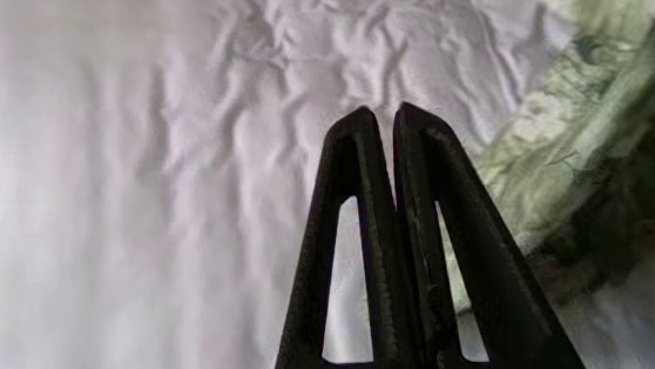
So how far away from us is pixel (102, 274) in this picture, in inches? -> roughly 26.0 in
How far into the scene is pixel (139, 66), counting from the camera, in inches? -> roughly 31.0 in
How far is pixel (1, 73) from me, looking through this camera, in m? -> roughly 0.765 m
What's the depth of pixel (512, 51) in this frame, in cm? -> roughly 85.7 cm
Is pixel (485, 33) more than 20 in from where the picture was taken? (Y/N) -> Y
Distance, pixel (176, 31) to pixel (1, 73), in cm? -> roughly 18.5 cm
